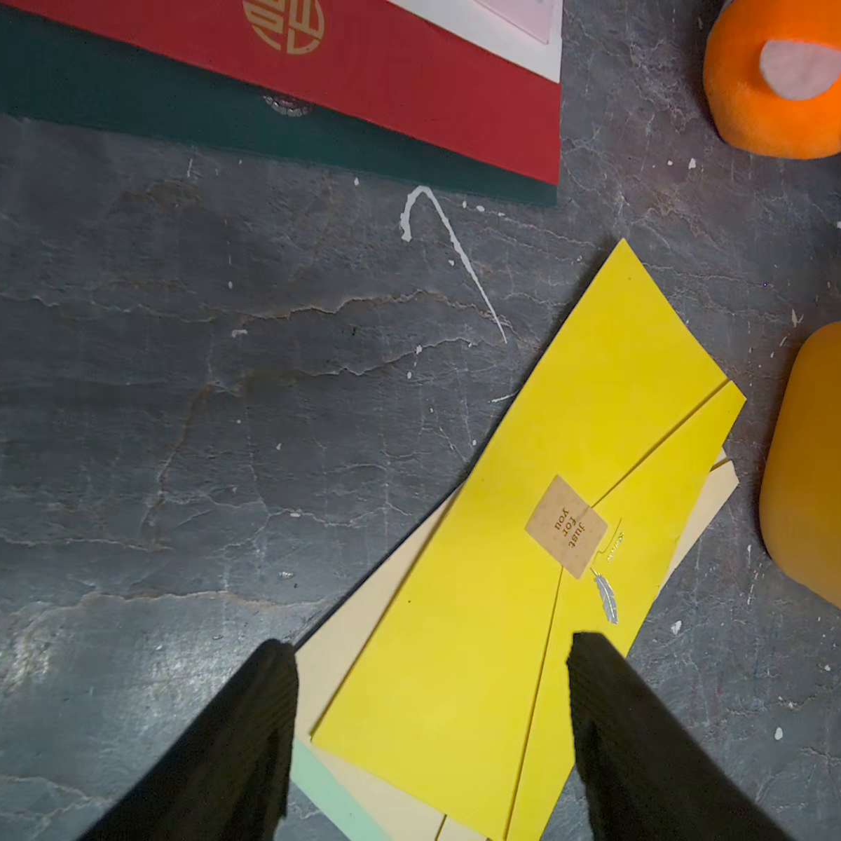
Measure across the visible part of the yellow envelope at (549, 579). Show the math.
Physical size ≈ 22.5 cm
Edges: (417, 799), (694, 339)
Size in the image = √((694 - 417)² + (799 - 339)²) = 537 px
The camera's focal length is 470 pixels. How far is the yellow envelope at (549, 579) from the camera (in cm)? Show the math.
Distance from the camera = focal length × physical size / size in the image = 470 × 22.5 / 537 = 19.7 cm
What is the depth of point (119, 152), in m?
0.139
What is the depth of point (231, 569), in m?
0.151
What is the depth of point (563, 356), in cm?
20.4
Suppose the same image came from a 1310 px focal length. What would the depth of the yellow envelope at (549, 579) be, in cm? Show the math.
Distance from the camera = focal length × physical size / size in the image = 1310 × 22.5 / 537 = 54.9 cm
